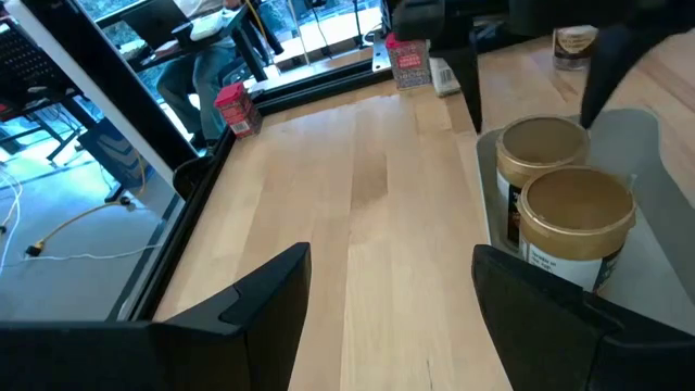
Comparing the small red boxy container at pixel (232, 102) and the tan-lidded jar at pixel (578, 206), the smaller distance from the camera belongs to the tan-lidded jar.
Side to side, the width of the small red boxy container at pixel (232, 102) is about 56 mm.
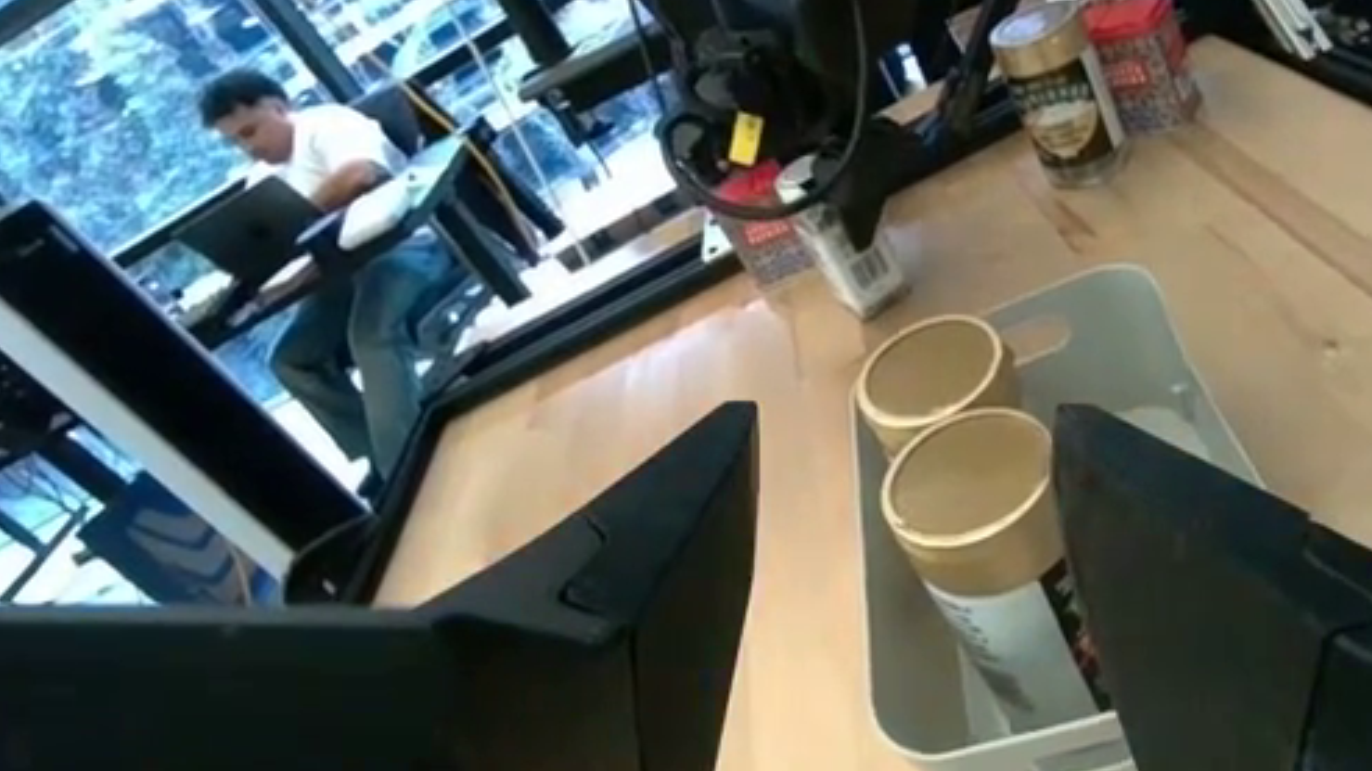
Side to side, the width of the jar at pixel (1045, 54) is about 57 mm.
